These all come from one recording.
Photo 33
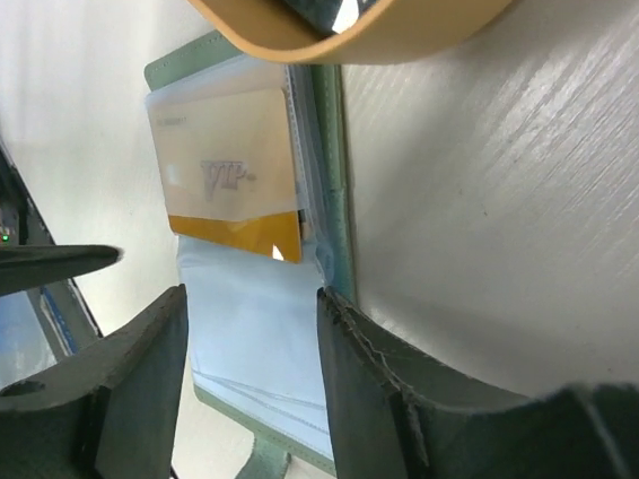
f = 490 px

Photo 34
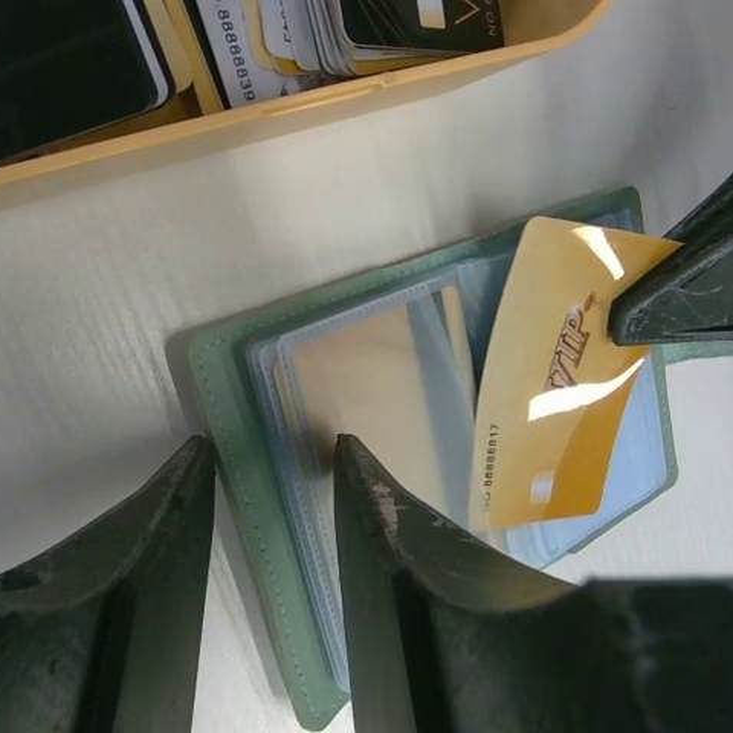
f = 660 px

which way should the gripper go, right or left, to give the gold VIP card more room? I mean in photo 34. left
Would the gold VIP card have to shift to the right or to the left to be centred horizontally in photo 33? right
